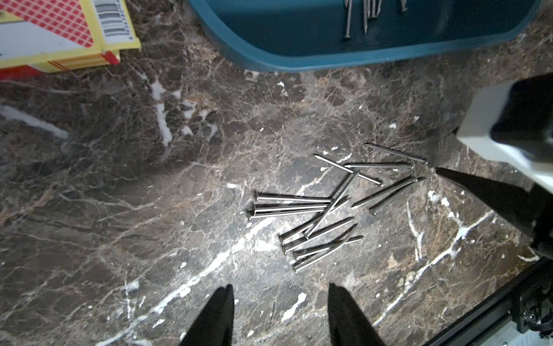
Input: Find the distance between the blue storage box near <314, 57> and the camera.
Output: 0.107 m.
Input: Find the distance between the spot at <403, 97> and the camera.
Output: 0.208 m.
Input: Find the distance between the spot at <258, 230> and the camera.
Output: 0.186 m.
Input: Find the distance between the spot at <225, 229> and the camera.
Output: 0.177 m.
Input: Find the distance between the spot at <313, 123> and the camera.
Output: 0.185 m.
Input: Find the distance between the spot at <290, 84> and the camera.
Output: 0.174 m.
